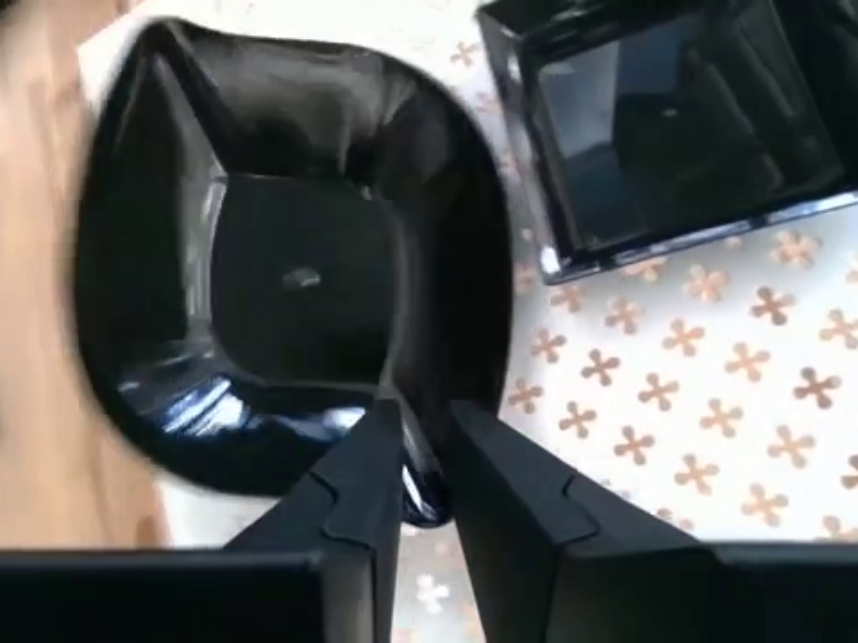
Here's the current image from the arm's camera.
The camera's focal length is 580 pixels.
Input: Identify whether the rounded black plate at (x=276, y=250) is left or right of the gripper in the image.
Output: left
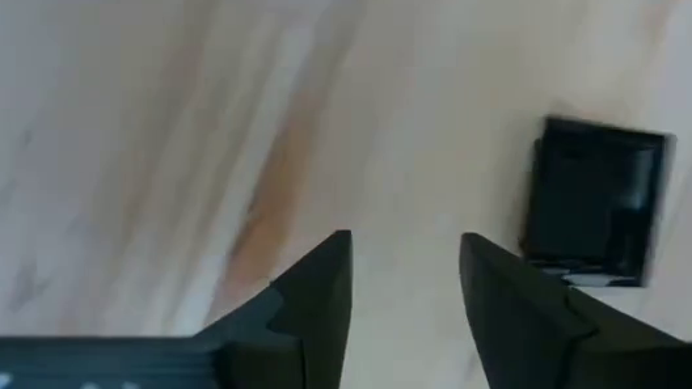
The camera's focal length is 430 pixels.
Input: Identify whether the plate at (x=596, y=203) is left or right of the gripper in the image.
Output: right
